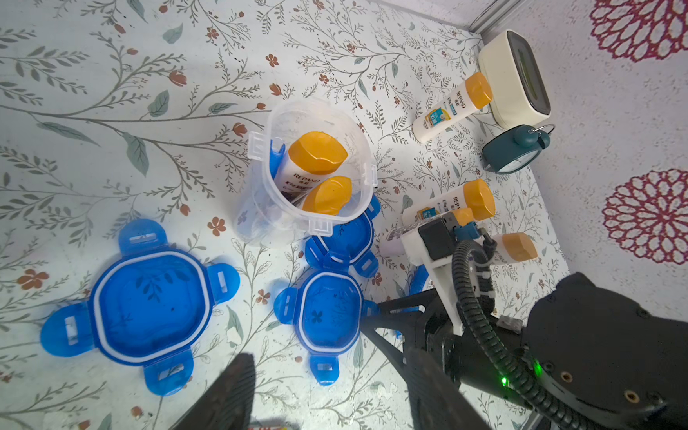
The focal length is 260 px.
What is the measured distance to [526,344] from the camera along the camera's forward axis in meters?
0.164

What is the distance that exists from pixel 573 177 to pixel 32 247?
2.883ft

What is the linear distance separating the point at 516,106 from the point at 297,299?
1.966 ft

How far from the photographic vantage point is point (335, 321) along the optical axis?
283mm

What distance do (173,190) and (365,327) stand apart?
0.756 feet

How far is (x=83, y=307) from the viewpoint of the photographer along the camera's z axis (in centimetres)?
18.8

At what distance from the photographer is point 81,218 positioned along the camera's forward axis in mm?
201

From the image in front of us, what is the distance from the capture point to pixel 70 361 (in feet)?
0.592

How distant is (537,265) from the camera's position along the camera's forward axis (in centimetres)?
55.2

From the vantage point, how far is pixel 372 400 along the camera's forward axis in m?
0.285

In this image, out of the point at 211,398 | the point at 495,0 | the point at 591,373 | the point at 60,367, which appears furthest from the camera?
the point at 495,0

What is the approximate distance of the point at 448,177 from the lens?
0.465 meters

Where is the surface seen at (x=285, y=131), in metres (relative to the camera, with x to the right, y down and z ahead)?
(-0.041, -0.054, 0.181)

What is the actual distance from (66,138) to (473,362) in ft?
1.220

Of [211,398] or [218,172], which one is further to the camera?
[218,172]

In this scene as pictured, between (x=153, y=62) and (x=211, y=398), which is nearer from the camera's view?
(x=211, y=398)

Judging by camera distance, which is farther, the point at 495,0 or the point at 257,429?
the point at 495,0

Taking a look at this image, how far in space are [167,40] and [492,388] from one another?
0.424 metres

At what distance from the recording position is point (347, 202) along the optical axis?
18.9 cm

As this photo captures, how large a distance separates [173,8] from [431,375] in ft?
1.259

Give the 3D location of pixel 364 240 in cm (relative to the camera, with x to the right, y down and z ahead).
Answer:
(2.4, 2.9, 32.5)

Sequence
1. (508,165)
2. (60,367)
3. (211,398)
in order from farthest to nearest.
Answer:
(508,165) → (60,367) → (211,398)

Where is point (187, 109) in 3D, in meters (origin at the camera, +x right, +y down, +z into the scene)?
(-0.157, -0.099, 0.261)
